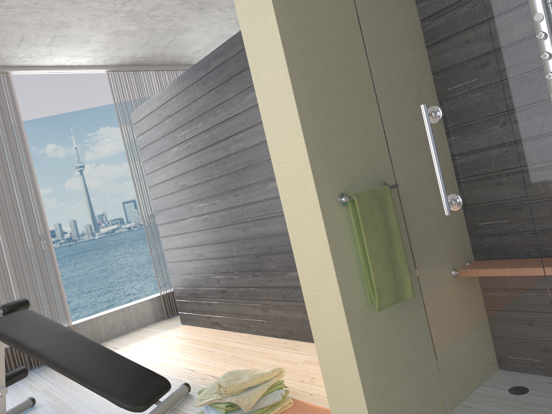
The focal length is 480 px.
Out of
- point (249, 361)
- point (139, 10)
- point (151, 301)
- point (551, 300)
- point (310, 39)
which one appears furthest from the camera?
point (151, 301)

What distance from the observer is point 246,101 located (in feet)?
10.7

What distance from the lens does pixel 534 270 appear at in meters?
1.16

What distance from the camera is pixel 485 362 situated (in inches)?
51.4

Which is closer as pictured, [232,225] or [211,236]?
[232,225]

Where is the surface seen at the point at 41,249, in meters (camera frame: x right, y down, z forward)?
(-2.19, 0.40, 4.46)

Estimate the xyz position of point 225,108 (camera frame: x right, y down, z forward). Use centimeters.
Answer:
(-37, -72, 346)

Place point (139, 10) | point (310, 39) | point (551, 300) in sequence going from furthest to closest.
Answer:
point (139, 10), point (310, 39), point (551, 300)

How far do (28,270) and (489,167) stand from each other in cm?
430

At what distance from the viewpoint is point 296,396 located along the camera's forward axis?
96.1 inches

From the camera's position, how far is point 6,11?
345 centimetres

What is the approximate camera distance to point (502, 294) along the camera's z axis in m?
1.23

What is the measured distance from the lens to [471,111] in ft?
3.94

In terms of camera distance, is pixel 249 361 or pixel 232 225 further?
pixel 232 225

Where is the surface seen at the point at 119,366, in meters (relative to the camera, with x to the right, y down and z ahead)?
(-0.90, 0.92, 2.76)

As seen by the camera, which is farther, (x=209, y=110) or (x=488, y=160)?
(x=209, y=110)

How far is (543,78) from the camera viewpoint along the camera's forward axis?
1.06 meters

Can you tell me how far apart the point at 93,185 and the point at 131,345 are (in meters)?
30.4

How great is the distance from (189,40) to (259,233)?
2473mm

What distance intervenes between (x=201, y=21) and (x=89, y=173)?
100 feet

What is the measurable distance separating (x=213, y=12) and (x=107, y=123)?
30735mm

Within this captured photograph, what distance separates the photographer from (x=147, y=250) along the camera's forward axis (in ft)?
108

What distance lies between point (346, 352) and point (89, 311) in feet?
111
